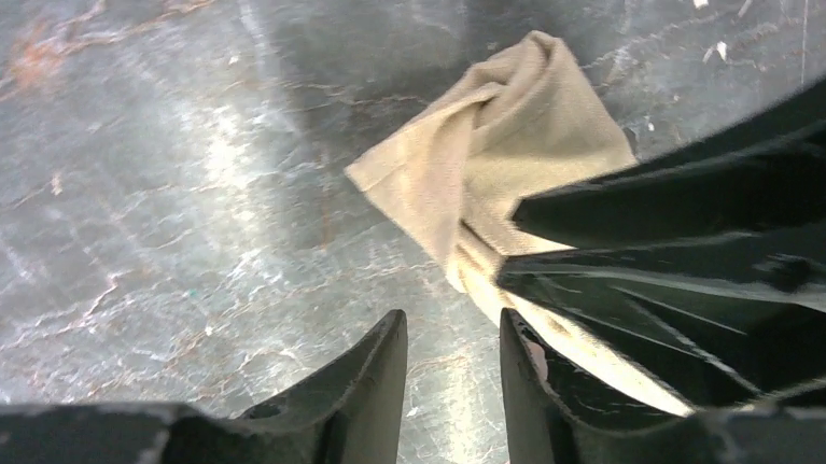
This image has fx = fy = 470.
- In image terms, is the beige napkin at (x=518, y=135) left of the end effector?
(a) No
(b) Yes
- (a) No
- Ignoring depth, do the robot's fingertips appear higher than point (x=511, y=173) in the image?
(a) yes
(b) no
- (b) no
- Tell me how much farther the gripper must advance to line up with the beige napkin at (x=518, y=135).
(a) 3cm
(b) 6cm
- (b) 6cm
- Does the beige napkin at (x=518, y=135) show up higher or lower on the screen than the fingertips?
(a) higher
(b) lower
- (a) higher
